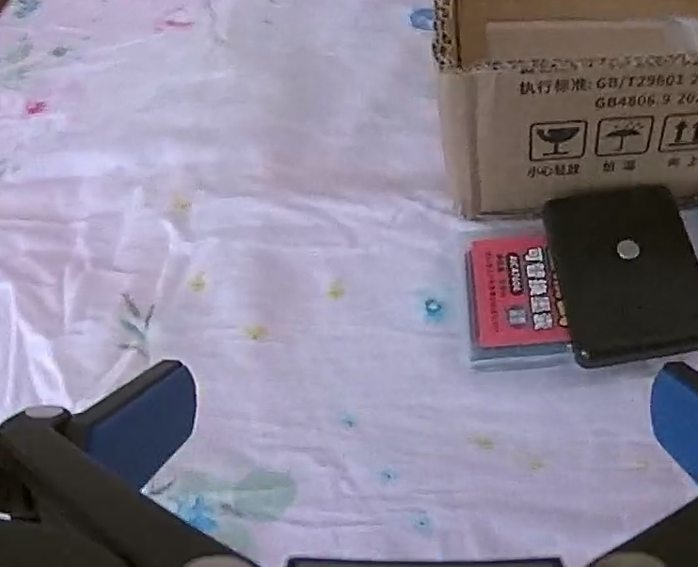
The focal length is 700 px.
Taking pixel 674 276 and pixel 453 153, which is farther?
pixel 453 153

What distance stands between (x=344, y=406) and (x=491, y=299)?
63 millimetres

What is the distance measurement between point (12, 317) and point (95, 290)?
1.63 inches

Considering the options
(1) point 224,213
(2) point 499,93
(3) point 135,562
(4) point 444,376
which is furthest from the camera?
(1) point 224,213

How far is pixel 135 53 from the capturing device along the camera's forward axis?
0.369m

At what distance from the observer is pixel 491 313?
0.782 ft

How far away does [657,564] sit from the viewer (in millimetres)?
61

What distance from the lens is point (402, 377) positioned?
0.793 ft

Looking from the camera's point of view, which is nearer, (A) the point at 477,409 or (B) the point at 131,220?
(A) the point at 477,409

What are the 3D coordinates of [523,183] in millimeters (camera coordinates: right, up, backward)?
(64, 36, -251)

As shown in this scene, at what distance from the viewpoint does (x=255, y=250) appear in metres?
0.279

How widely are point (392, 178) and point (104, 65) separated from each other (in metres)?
0.194

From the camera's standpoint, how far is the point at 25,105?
14.21 inches

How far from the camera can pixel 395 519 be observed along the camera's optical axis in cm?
21.4

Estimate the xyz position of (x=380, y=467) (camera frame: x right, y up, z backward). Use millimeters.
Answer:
(9, -61, -225)

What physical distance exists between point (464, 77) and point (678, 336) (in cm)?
11.0

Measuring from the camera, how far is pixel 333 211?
28.4cm

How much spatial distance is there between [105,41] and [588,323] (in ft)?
1.038

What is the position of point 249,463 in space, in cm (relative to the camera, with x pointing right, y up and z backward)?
(-3.4, -6.1, -23.1)

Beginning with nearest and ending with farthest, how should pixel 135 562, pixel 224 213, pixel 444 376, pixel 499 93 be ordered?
pixel 135 562 < pixel 499 93 < pixel 444 376 < pixel 224 213

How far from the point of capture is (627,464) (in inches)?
8.25

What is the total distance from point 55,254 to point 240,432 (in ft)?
0.408
